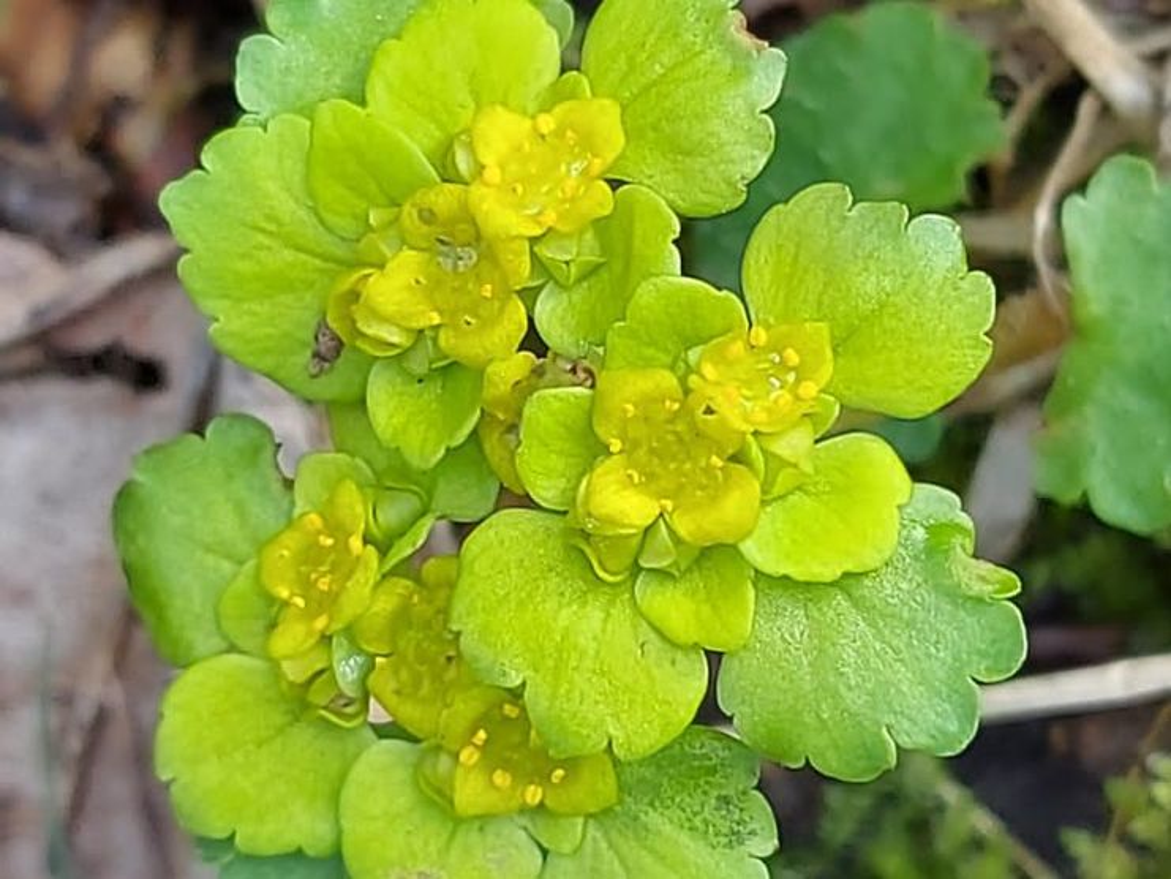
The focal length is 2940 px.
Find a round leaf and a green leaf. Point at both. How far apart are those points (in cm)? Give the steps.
Round leaf: at (1116, 353), depth ≈ 11.1 cm
Green leaf: at (877, 653), depth ≈ 9.8 cm
Offset across the image ≈ 1.5 cm
Depth offset = 11.1 − 9.8 = 1.3 cm
Straight-line distance = √(offset across the image² + depth offset²) = √(1.5² + 1.3²) = 2.0 cm
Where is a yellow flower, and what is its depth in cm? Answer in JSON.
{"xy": [438, 286], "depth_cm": 9.9}
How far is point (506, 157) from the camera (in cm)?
9.8
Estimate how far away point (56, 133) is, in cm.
14.3
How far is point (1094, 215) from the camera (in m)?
0.112
